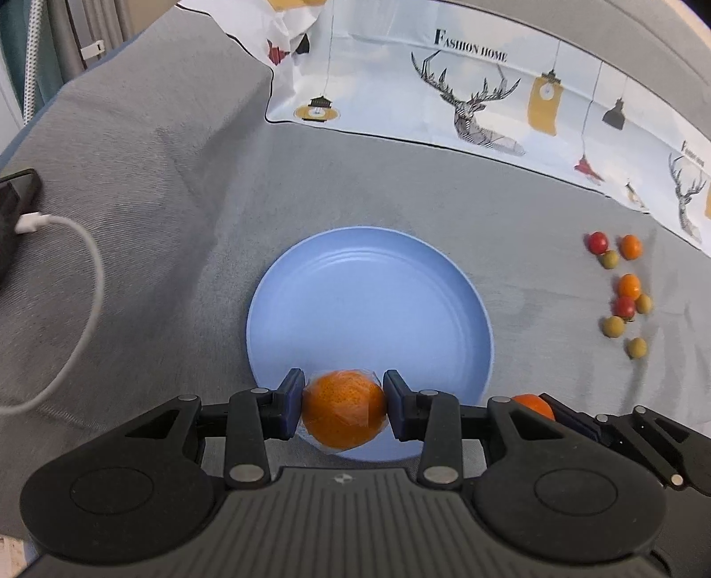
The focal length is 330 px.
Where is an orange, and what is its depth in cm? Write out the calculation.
Position in the image: (344, 408)
Edge pixels: (303, 424), (384, 394)
Size in pixels = √((384 − 303)² + (424 − 394)²) = 86 px
Physical size ≈ 3.4 cm
Depth = focal length × physical size / size in pixels = 330 × 3.4 / 86 = 13.0 cm
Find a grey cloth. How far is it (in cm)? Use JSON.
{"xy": [159, 149], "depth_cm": 18.8}
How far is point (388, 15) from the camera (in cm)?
36.7
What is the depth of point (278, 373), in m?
0.24
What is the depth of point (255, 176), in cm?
34.1
